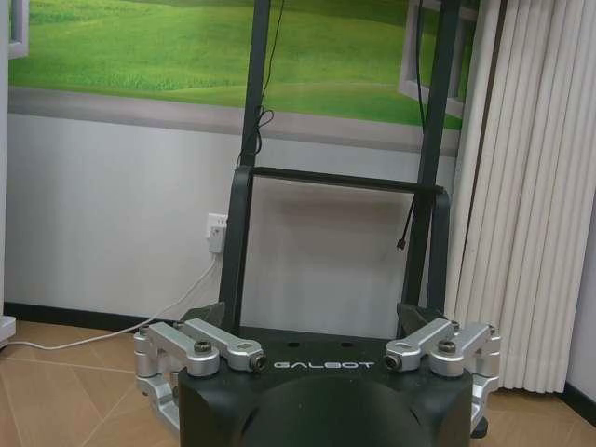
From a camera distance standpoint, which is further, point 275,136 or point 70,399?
point 275,136

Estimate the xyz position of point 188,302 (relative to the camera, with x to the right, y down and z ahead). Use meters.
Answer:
(-0.318, 0.276, 0.955)

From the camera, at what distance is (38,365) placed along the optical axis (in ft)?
2.544

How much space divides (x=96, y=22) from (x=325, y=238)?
87.5 cm

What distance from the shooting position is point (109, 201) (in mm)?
932

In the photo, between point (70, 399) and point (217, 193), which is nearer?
point (70, 399)

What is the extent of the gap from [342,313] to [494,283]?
0.413 metres

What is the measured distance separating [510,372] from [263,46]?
1053mm

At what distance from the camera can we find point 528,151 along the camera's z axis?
2.618 ft

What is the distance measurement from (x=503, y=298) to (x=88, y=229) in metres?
1.166

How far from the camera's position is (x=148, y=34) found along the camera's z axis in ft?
2.905

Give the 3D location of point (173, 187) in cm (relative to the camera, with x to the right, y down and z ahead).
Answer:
(-35.1, -6.3, 92.7)

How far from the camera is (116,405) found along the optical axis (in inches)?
26.71

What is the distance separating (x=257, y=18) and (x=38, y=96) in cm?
66.2

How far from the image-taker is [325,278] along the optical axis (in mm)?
951

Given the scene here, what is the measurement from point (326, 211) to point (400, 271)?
0.926 feet

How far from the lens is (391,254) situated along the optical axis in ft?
3.088

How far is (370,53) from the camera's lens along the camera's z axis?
0.886 meters

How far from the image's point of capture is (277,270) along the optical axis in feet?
3.117

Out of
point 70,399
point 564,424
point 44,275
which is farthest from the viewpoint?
point 44,275

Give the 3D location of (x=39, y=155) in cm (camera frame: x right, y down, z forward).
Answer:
(-73.8, -15.6, 92.1)

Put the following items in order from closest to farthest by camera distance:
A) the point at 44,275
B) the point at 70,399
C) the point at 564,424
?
the point at 70,399
the point at 564,424
the point at 44,275

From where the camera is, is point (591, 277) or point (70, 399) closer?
point (70, 399)
